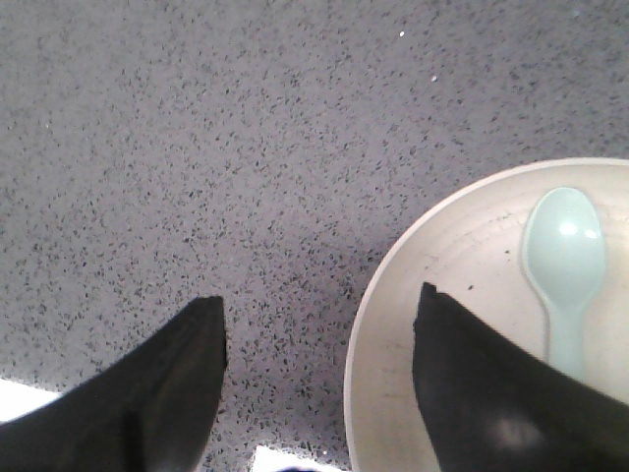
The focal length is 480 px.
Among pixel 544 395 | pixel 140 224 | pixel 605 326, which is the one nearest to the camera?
pixel 544 395

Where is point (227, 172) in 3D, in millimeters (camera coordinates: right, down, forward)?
(-51, -24, 279)

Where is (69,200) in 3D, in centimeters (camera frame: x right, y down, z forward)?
(-15.0, -0.9, 29.7)

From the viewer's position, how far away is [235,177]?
0.907 ft

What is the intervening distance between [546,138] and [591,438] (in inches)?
8.40

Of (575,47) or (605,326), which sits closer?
(605,326)

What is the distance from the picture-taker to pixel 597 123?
0.799 feet

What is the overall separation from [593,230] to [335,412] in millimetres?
141

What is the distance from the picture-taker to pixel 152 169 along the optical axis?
0.29 metres

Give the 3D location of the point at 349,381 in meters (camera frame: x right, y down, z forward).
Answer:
(0.014, 0.068, 0.196)

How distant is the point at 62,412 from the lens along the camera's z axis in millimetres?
68

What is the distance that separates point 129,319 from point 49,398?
0.06 m

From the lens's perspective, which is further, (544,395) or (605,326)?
(605,326)

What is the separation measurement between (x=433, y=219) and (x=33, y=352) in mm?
224

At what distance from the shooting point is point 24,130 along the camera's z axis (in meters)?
0.33

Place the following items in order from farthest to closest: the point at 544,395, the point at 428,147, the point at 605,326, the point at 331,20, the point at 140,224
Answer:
the point at 331,20, the point at 140,224, the point at 428,147, the point at 605,326, the point at 544,395

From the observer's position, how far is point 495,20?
0.28 meters

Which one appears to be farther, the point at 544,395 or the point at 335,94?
the point at 335,94

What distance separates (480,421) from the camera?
0.08 metres

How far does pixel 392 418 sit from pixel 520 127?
0.16 metres

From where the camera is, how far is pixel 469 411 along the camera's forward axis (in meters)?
0.09

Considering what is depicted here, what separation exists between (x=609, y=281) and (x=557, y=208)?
39 mm

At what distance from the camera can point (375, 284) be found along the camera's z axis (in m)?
0.21
